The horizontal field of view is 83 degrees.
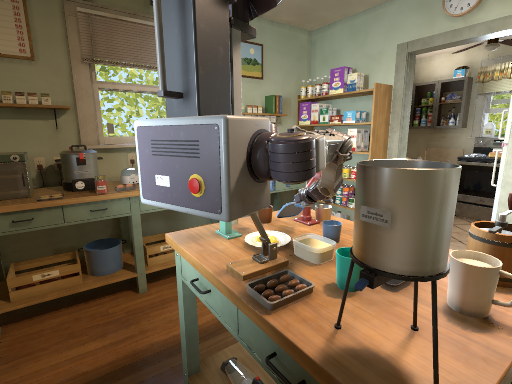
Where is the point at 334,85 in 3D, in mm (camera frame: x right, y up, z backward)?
(868, 1178, -3192)

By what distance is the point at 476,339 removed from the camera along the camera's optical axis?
600 millimetres

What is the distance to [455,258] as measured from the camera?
68.0cm

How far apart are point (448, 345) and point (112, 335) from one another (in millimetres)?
1954

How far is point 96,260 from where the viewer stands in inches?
88.66

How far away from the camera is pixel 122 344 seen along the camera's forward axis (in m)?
1.798

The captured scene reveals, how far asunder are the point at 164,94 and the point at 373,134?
2714mm

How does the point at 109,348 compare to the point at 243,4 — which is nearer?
the point at 243,4

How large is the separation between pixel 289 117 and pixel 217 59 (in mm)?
3233

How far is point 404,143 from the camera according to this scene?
299.5 centimetres

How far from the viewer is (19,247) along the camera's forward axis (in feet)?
7.669

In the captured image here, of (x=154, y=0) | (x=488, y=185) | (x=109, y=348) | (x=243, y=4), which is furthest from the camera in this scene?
(x=488, y=185)

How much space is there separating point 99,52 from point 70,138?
0.755m

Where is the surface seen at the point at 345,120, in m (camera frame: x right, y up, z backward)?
(0.970, 0.775, -3.129)

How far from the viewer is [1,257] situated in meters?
2.242

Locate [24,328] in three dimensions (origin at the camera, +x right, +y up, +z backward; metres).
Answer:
(-1.567, -0.924, -1.954)

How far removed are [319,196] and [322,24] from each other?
3.263m

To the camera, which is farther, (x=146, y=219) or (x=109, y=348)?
(x=146, y=219)

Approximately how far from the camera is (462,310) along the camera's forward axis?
0.680 metres

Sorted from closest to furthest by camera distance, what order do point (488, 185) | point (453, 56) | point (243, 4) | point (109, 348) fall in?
point (243, 4), point (109, 348), point (488, 185), point (453, 56)

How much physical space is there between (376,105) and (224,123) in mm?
2726

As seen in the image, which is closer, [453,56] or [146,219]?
[146,219]

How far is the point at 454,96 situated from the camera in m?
4.673
